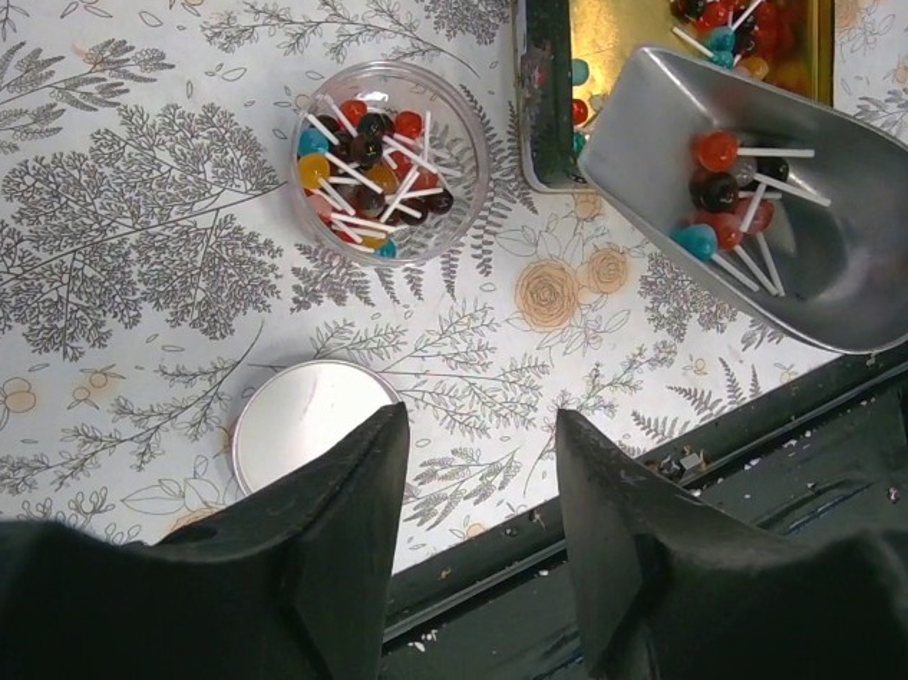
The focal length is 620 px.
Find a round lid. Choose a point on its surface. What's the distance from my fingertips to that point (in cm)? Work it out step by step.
Where the fingertips would meet: pixel (477, 420), depth ≈ 14.9 cm
Round lid: pixel (311, 403), depth ≈ 30.5 cm
Forward = object depth − fingertip depth = 30.5 − 14.9 = 15.6 cm
Right of the fingertips ≈ -8.4 cm
Down from the fingertips ≈ 1.2 cm
Straight-line distance = √(forward² + right² + down²) = √(15.6² + (-8.4)² + 1.2²) = 17.8 cm
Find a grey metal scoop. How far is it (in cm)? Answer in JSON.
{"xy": [865, 253], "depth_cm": 24.4}
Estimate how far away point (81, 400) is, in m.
0.27
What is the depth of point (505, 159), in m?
0.33
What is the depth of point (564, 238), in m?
0.35
